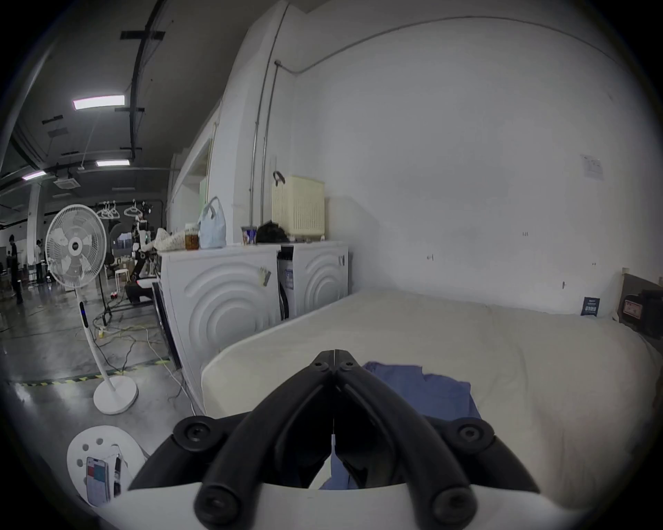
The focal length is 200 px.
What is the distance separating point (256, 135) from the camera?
5.321 ft

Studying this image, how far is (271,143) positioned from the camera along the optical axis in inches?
69.76

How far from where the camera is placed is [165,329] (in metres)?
0.59

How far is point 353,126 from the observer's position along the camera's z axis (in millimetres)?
1449

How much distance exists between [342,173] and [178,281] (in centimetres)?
147.6

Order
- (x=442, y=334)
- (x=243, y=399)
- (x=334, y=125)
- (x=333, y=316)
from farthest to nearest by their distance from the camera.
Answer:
(x=334, y=125), (x=333, y=316), (x=442, y=334), (x=243, y=399)

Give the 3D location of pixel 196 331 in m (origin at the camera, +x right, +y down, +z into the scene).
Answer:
(-0.553, 0.271, 0.655)

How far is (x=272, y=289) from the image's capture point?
37.87 inches

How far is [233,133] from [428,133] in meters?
1.82

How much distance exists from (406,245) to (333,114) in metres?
1.45

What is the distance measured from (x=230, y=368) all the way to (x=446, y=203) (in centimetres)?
142.7

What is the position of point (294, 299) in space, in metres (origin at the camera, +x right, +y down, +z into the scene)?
(-0.210, 0.192, 1.089)

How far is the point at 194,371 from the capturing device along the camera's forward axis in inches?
24.87

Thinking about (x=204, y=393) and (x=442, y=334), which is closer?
(x=204, y=393)

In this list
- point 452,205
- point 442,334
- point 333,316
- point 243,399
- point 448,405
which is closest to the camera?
point 448,405

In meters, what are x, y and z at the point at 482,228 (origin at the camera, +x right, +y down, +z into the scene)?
(0.943, -0.234, 0.981)

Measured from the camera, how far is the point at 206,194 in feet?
6.91

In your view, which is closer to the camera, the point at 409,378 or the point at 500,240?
the point at 409,378

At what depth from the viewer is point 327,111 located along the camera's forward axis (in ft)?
5.19

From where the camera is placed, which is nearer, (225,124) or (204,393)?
(204,393)

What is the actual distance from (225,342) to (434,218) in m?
1.40

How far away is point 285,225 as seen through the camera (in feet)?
4.51

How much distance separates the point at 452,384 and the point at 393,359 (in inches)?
8.00
